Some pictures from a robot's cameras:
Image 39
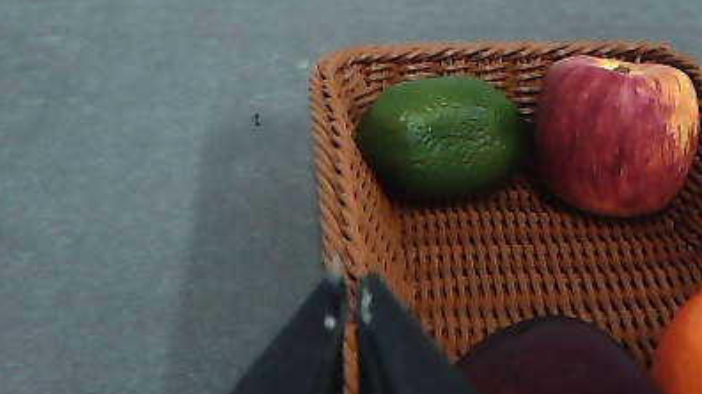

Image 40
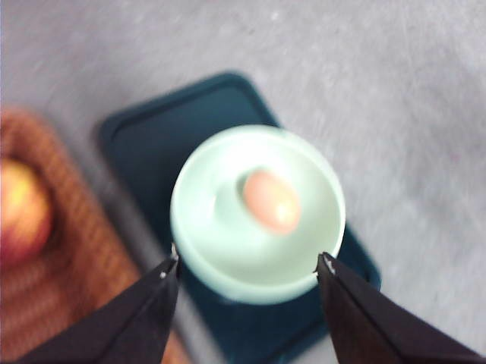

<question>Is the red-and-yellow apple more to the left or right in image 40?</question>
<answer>Left.</answer>
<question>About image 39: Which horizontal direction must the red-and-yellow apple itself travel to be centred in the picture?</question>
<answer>Left.</answer>
